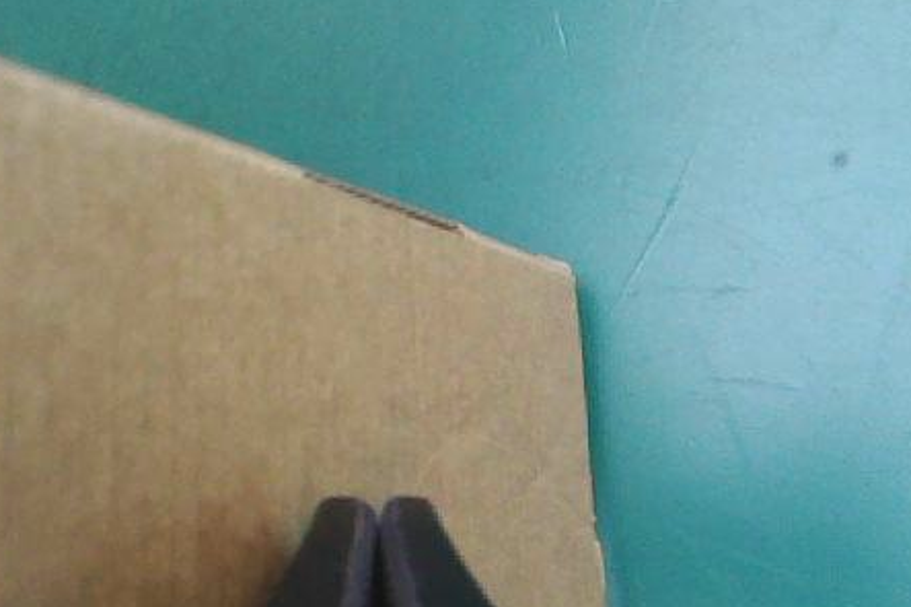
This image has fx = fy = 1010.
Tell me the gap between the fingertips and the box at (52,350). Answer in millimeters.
50 mm.
